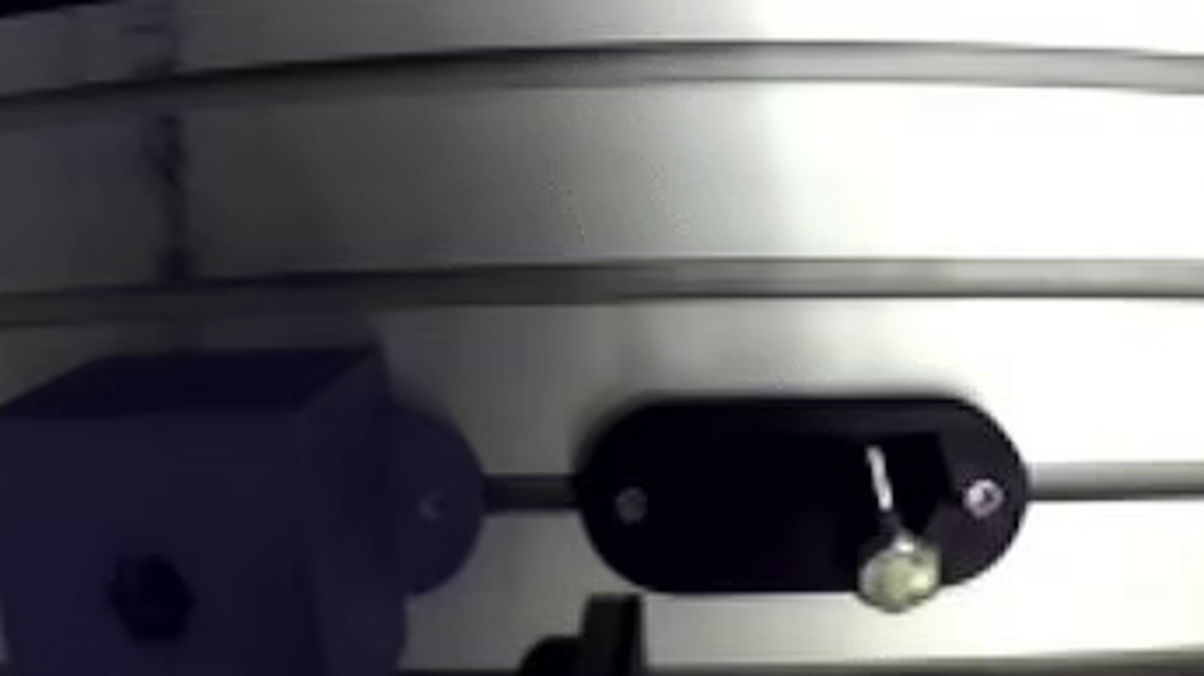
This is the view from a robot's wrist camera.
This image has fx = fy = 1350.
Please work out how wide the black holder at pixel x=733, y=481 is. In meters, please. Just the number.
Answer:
0.043
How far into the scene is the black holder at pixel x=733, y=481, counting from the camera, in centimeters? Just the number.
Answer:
30.5
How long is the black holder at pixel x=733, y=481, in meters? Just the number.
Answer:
0.103
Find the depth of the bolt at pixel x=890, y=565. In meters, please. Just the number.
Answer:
0.268
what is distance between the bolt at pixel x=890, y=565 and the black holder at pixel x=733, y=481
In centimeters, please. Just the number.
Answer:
5.1
